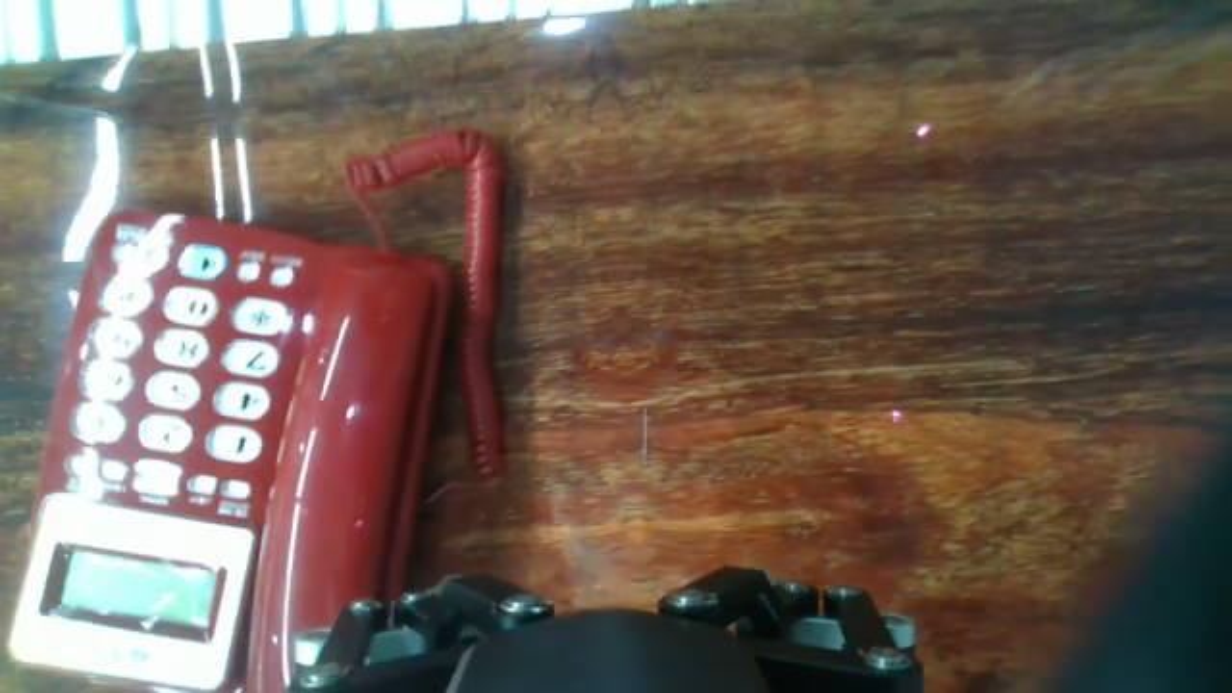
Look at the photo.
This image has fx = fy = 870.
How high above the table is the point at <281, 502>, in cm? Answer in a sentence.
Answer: The point at <281, 502> is 5.0 centimeters above the table.
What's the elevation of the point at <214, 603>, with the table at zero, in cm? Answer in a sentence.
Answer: The point at <214, 603> is 5.5 centimeters above the table.
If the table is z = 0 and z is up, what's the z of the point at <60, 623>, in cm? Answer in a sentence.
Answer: The point at <60, 623> is 6.1 centimeters above the table.
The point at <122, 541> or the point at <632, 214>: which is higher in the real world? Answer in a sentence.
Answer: Of the point at <122, 541> and the point at <632, 214>, the point at <122, 541> is higher.
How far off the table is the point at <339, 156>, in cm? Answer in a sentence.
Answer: Measured up from the table, the point at <339, 156> is at 0.0 centimeters.
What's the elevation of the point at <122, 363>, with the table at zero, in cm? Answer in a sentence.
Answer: Relative to the table, the height of the point at <122, 363> is 3.9 centimeters.
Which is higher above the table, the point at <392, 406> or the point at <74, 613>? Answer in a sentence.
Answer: The one that's higher is the point at <74, 613>.
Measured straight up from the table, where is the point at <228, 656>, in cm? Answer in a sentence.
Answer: Measured up from the table, the point at <228, 656> is at 5.5 centimeters.
